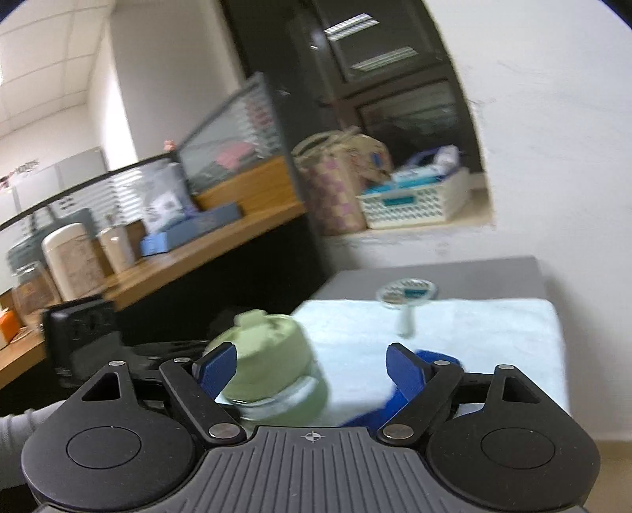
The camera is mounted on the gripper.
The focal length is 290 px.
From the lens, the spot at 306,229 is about 71.3 cm away.
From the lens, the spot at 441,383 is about 8.0 cm away.
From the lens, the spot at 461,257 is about 53.1 cm away.
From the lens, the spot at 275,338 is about 19.5 cm away.
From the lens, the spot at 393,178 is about 64.7 cm away.
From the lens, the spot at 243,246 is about 92.1 cm away.
